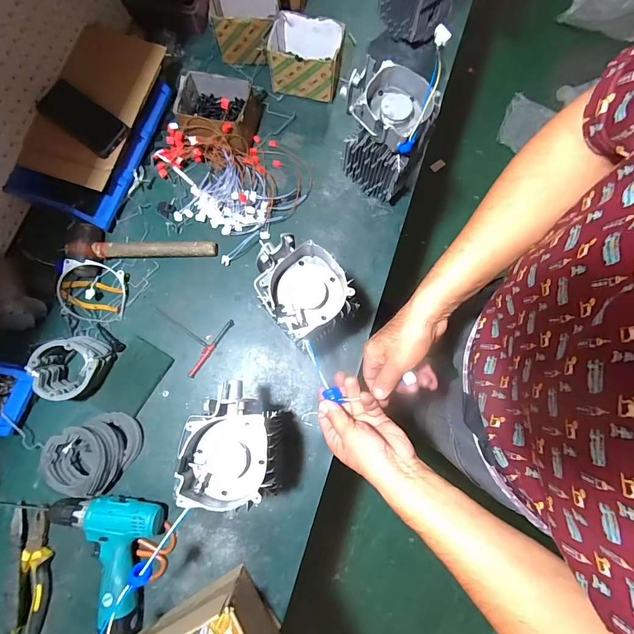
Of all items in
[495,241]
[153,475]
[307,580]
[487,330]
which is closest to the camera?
[495,241]

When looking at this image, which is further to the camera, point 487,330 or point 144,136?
point 144,136

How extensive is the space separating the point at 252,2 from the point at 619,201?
2.834 ft

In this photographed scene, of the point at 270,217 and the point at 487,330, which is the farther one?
the point at 270,217

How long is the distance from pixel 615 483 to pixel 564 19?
2459 mm

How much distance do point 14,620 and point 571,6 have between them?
296.0 cm

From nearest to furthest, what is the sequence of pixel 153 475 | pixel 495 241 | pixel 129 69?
1. pixel 495 241
2. pixel 153 475
3. pixel 129 69

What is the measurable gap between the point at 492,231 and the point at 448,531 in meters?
0.305

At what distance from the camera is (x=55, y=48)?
25.64 inches

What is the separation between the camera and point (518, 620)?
29.2 cm

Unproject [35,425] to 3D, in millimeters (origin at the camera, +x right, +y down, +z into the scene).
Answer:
(-514, 198, 632)

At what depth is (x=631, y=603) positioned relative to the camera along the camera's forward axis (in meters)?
0.200

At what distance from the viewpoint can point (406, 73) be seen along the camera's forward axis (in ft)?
1.861

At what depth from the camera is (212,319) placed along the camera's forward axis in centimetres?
68.0

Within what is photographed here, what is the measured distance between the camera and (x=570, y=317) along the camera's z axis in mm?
252

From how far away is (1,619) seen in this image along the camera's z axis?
558 millimetres

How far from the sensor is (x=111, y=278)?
0.685m

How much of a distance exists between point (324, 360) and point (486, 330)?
1.125 feet

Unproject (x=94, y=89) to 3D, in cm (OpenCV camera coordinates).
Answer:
(-45.4, -46.5, 70.9)

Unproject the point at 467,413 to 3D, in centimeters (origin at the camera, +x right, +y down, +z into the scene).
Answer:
(18.9, 12.1, 43.6)

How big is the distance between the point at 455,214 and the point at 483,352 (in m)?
1.275

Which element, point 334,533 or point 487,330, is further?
point 334,533

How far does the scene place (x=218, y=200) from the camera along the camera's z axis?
0.705 metres
